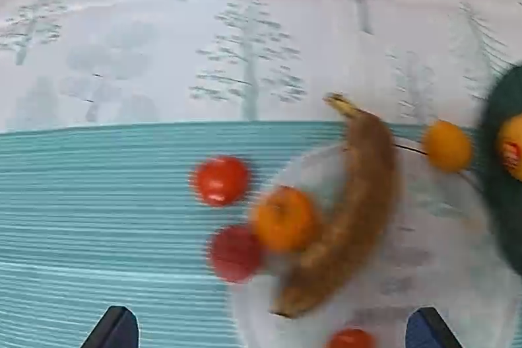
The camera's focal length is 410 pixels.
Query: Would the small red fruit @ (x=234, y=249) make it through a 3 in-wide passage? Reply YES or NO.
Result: YES.
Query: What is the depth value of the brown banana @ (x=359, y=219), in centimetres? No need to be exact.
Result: 23 cm.
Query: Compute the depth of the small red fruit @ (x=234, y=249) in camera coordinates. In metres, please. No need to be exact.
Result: 0.24 m.
